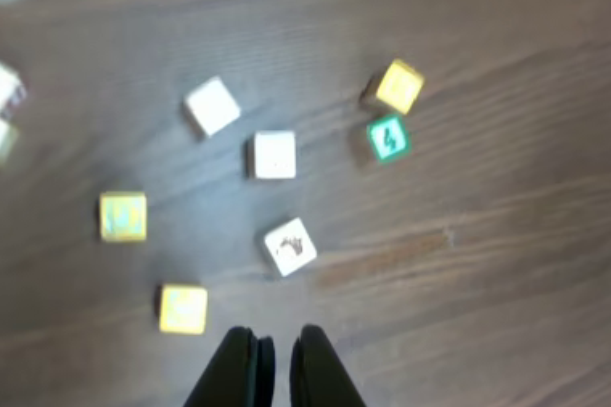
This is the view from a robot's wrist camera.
true width of the yellow cube near (x=180, y=306) (inches): 1
